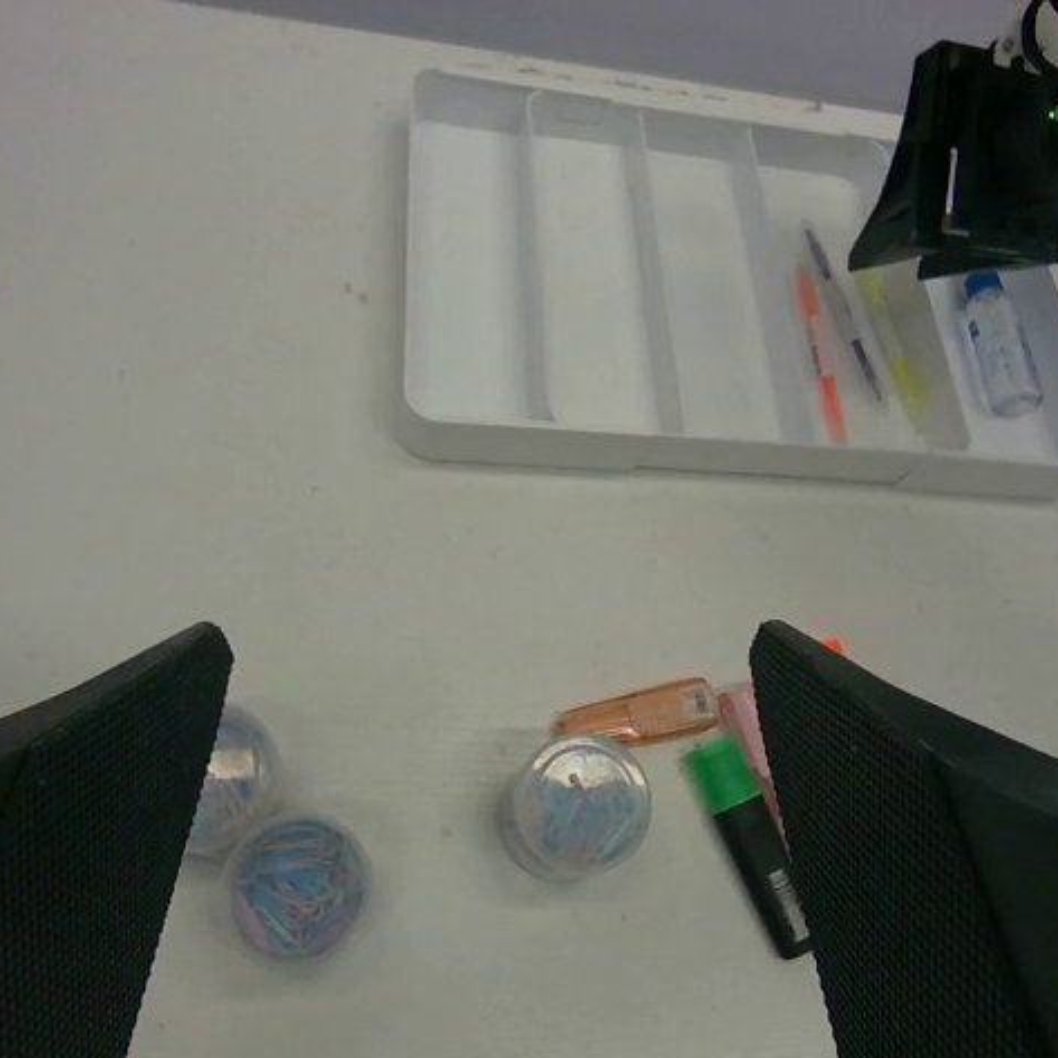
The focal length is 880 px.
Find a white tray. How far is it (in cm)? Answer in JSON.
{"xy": [607, 247], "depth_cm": 57.2}
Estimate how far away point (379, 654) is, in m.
0.435
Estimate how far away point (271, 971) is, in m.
0.369
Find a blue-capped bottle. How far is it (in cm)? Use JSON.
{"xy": [1003, 363], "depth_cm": 57.3}
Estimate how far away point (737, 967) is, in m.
0.407
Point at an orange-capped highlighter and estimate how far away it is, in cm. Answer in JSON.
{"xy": [672, 710], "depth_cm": 44.2}
